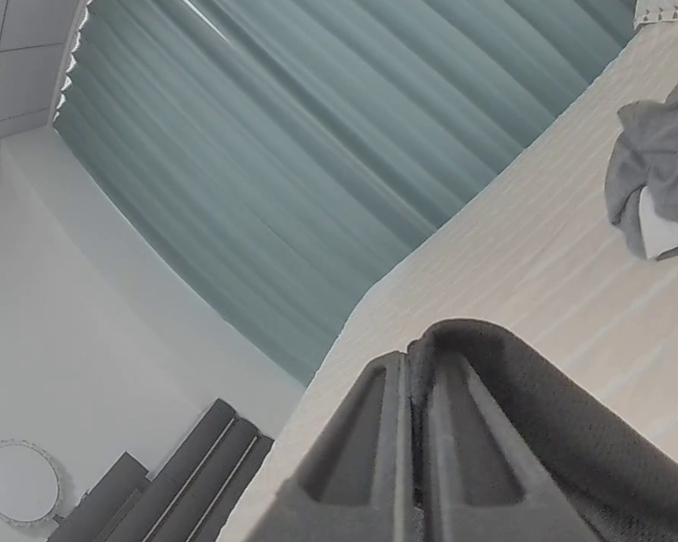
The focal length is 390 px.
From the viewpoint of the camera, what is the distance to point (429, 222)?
1.844m

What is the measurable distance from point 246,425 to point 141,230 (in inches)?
59.57

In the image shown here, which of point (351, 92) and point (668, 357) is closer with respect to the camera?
point (668, 357)

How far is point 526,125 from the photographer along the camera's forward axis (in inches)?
55.85

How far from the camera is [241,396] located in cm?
269.5

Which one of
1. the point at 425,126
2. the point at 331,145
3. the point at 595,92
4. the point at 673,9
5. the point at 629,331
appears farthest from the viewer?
the point at 331,145

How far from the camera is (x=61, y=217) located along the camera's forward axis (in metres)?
2.508

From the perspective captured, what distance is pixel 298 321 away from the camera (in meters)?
2.582

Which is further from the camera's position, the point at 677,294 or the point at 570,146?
the point at 570,146

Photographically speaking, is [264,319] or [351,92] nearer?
[351,92]

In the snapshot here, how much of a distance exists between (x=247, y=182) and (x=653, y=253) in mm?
2051

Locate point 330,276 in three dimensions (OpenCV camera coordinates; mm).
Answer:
(-47, 34, 2277)

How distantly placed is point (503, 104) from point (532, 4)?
0.429 metres

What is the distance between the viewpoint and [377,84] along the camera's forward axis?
1.572 metres

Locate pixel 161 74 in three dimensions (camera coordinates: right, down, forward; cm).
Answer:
(-107.5, -106.3, 201.7)

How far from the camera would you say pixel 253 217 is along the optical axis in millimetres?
2277

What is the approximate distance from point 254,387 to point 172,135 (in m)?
1.716

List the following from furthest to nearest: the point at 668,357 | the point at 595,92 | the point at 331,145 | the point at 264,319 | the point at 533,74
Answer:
1. the point at 264,319
2. the point at 331,145
3. the point at 533,74
4. the point at 595,92
5. the point at 668,357

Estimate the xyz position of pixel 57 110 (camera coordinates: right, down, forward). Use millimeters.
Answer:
(-2259, -1080, 2606)

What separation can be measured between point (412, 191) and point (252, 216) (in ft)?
3.200

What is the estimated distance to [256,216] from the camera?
2.262 meters

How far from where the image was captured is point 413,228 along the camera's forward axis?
1.897 metres

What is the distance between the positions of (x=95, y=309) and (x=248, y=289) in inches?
43.61
